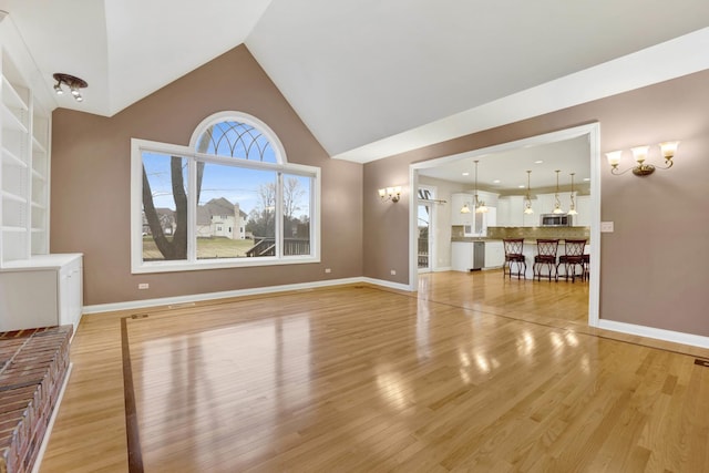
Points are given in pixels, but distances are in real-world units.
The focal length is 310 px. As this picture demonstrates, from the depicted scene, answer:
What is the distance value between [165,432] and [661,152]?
501 cm

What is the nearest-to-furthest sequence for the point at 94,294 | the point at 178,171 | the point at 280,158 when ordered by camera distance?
the point at 94,294, the point at 178,171, the point at 280,158

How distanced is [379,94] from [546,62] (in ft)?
7.28

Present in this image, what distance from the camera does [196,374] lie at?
2.47 m

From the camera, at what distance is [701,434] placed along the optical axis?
1731 millimetres

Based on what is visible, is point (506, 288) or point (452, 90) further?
point (506, 288)

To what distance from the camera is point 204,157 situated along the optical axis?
5164 millimetres

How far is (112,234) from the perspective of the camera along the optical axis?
4.39 m

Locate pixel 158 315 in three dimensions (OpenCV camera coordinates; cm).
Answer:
(-269, 108, 423)

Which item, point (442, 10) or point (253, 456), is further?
point (442, 10)

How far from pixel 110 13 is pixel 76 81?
1.37 metres

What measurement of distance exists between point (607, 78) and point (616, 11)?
0.79 meters

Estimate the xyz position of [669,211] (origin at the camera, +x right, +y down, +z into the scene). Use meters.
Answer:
(3.35, -0.27, 3.27)

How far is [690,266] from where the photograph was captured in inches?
124

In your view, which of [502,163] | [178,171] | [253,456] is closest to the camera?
[253,456]

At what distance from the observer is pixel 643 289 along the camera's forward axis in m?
3.42

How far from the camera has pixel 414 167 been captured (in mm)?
6035

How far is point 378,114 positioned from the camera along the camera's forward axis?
5.02 meters

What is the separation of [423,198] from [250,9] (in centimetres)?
629

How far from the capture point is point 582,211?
9.49 meters

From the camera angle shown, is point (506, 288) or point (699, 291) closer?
point (699, 291)

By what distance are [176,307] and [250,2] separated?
4.43 meters

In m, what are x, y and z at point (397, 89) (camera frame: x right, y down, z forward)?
(0.62, -2.13, 4.43)
